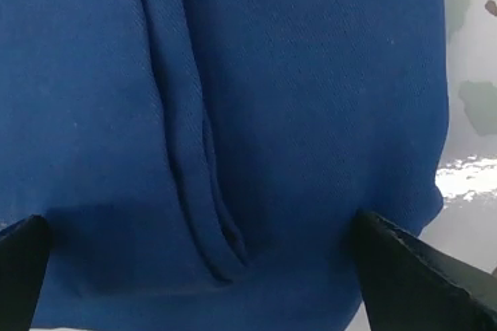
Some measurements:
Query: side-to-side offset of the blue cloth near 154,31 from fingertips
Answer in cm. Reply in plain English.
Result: Estimate: 1.0 centimeters left.
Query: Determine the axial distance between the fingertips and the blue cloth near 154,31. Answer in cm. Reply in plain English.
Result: 2.6 centimeters in the pointing direction.
